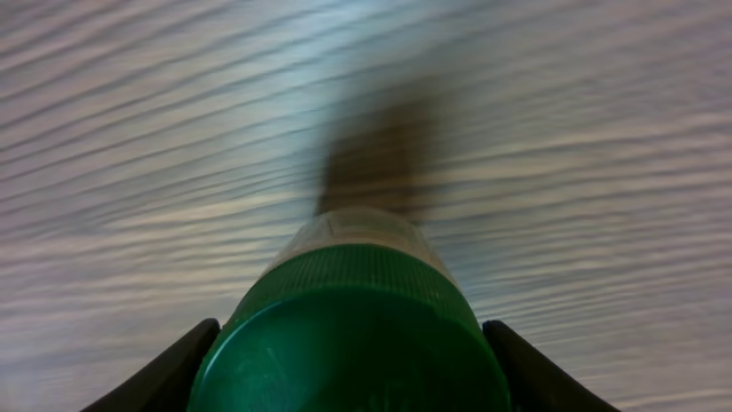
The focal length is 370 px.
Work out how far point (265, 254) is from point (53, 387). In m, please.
0.171 meters

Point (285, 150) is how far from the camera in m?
0.170 meters

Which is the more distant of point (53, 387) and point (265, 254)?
point (53, 387)

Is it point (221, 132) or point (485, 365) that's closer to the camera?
point (485, 365)

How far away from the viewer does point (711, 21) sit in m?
0.145 meters

